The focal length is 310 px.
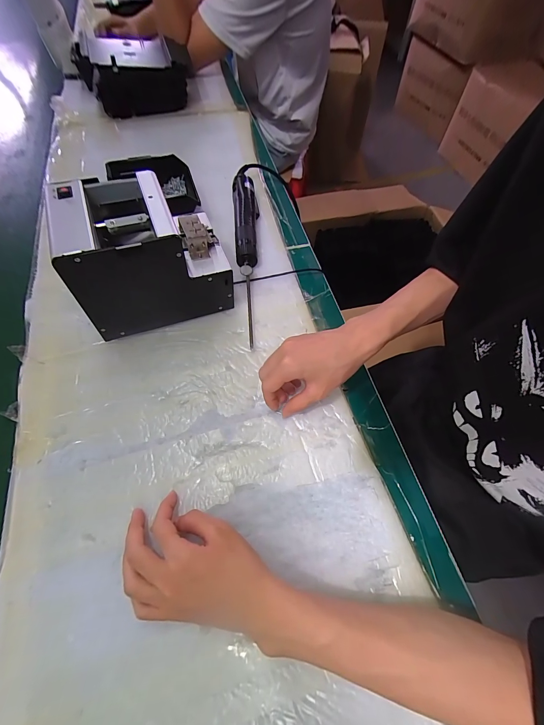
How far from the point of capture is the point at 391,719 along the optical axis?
25.1 centimetres

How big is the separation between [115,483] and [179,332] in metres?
0.202

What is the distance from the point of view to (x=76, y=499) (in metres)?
0.325

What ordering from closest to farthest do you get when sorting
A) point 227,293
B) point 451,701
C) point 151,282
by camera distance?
point 451,701, point 151,282, point 227,293

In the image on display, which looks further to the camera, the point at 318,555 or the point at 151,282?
the point at 151,282

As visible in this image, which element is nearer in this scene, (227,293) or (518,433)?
(518,433)

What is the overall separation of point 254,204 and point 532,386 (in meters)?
0.474

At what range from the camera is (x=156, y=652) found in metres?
0.268

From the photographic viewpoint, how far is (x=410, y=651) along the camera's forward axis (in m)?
0.235

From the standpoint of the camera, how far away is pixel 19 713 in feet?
0.814

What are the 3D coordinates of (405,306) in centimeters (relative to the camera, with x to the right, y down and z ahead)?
(14.9, -6.2, 34.4)

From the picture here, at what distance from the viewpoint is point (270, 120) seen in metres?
0.977

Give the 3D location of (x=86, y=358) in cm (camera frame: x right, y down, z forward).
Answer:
(-24.3, -0.5, 40.7)

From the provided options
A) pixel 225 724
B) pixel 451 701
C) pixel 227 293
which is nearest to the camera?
pixel 451 701

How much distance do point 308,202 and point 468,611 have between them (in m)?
1.226

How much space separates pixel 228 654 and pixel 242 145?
0.837 metres

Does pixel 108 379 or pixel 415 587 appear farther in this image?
pixel 108 379

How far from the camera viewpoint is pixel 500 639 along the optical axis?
0.814ft

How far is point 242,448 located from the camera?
357 mm

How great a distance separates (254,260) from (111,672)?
0.488 metres

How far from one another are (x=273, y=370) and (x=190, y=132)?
0.638 meters

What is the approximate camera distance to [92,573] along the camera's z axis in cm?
29.1

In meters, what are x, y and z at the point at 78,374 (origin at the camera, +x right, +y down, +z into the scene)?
(-0.247, 0.015, 0.395)
